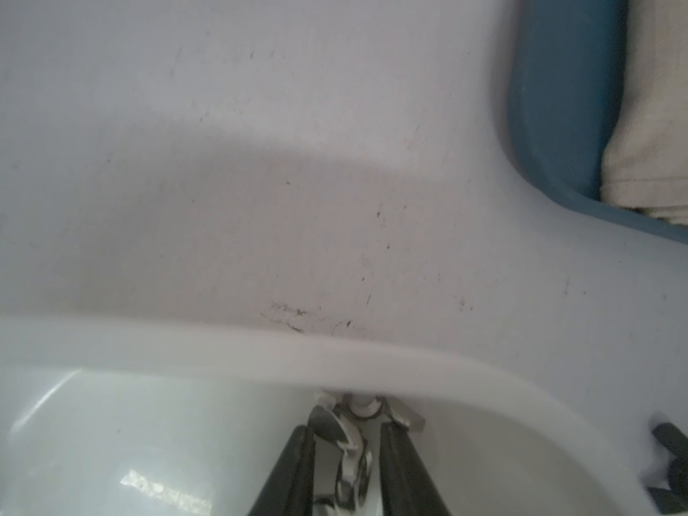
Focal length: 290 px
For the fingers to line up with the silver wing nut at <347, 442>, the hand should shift 4 mm to the right.
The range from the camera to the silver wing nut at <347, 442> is 81 mm.
